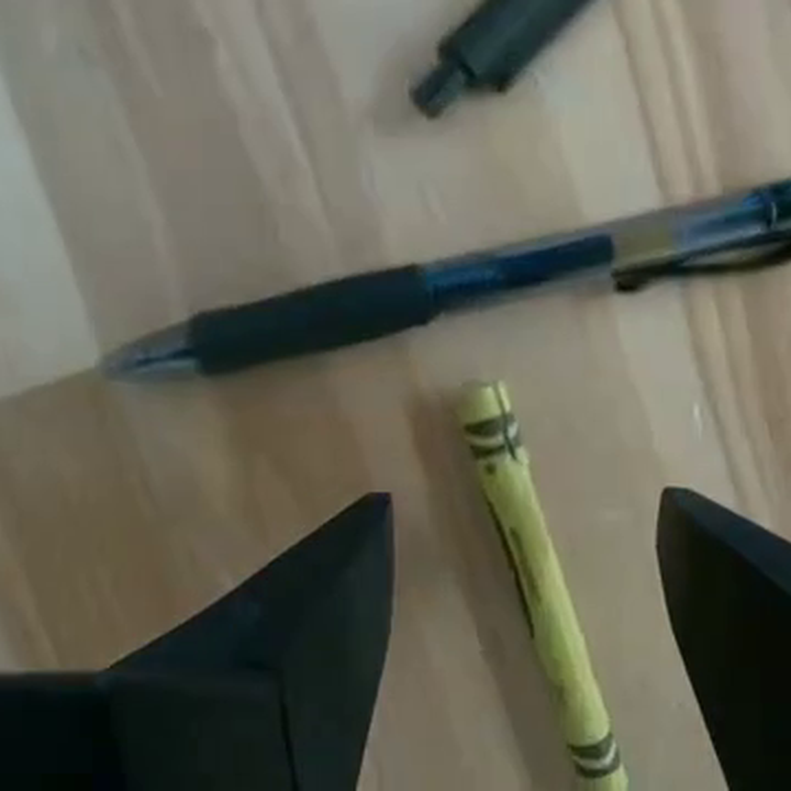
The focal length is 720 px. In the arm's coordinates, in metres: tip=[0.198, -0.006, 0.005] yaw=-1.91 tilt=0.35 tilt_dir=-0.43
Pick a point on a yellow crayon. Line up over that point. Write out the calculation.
Yellow crayon: at (537, 592)
Spot straight below the gripper: (517, 503)
Error right in the picture ≈ 0.003 m
Error up in the picture ≈ -0.016 m
Picture right, in the arm's axes = (cos(yaw), sin(yaw)) = (cos(-1.91), sin(-1.91)) = (-0.333, -0.943)
Picture up, in the arm's axes = (-sin(yaw), cos(yaw)) = (0.943, -0.333)
Move = error right * picture right + error up * picture up = 0.003 * (-0.333, -0.943) + (-0.016) * (0.943, -0.333) = (-0.016, 0.002) m
Target = tip + move = (0.198, -0.006) + (-0.016, 0.002) = (0.182, -0.004) m
Distance to move = sqrt((-0.016)^2 + 0.002^2) = 0.016 m
Lined up to begin with (within 0.02 m)? 0.016 < 0.02, so yes
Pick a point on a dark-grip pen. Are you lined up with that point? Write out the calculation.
Dark-grip pen: at (488, 280)
Spot straight below the gripper: (517, 503)
Error right in the picture ≈ -0.005 m
Error up in the picture ≈ 0.038 m
Picture right, in the arm's axes = (cos(yaw), sin(yaw)) = (cos(-1.91), sin(-1.91)) = (-0.333, -0.943)
Picture up, in the arm's axes = (-sin(yaw), cos(yaw)) = (0.943, -0.333)
Move = error right * picture right + error up * picture up = -0.005 * (-0.333, -0.943) + 0.038 * (0.943, -0.333) = (0.037, -0.008) m
Target = tip + move = (0.198, -0.006) + (0.037, -0.008) = (0.235, -0.014) m
Distance to move = sqrt(0.037^2 + (-0.008)^2) = 0.038 m
Lined up (within 0.02 m)? 0.038 >= 0.02, so no
